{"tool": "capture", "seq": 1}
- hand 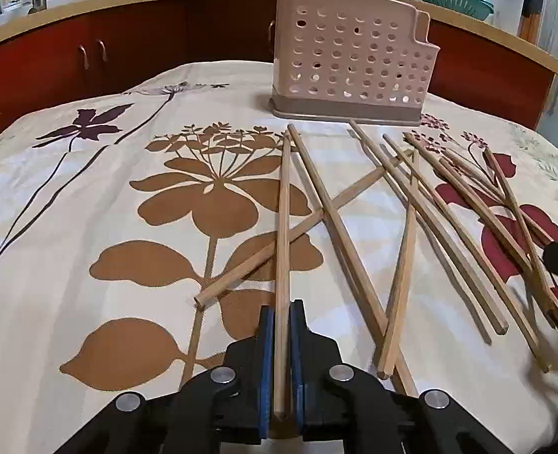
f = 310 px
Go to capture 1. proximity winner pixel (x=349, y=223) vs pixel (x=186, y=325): pixel (x=186, y=325)
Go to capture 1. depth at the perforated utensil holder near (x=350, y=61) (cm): 28
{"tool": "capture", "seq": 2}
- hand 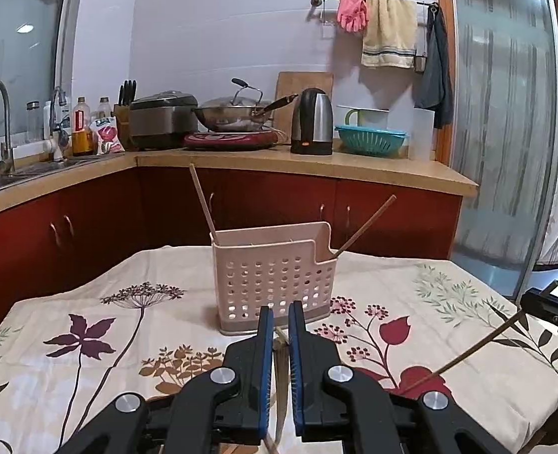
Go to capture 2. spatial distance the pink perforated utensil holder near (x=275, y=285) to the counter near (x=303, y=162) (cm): 52
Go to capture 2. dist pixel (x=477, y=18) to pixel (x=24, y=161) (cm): 237
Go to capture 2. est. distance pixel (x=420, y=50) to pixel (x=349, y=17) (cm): 34
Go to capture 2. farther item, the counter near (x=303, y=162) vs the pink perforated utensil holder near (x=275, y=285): counter
